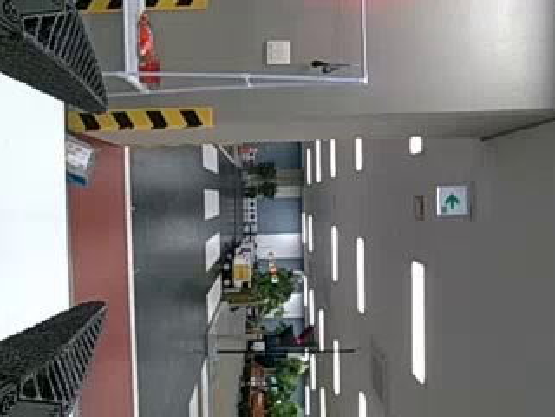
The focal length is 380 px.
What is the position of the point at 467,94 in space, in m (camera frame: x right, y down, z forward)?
(0.993, -0.598, 2.020)

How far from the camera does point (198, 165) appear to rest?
606.4cm

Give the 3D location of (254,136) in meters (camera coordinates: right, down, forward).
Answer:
(-0.158, -0.475, 2.471)

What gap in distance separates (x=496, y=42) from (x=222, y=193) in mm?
7468

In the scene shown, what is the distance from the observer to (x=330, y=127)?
2.32 metres

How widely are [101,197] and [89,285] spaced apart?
22.99 inches

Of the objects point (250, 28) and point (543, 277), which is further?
point (543, 277)

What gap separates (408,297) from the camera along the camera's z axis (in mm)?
4392

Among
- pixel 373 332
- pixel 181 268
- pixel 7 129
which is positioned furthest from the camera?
pixel 373 332

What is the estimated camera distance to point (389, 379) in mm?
5108

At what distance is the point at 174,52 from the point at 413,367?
4.00 meters

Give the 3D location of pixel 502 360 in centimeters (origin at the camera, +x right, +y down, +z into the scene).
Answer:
(156.6, 106.3, 270.8)

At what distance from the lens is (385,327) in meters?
5.22

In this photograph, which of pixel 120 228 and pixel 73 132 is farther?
pixel 120 228

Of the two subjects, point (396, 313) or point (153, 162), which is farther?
point (396, 313)

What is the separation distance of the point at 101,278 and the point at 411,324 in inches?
132.43

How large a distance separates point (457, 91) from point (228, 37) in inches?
48.90

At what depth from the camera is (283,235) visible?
11822 millimetres

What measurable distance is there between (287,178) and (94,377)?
9770mm

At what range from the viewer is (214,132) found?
230.5cm

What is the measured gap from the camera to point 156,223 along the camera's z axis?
366.8cm

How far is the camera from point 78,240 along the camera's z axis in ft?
6.99

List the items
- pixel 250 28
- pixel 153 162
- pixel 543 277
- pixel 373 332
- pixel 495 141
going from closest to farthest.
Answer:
pixel 250 28 → pixel 543 277 → pixel 495 141 → pixel 153 162 → pixel 373 332
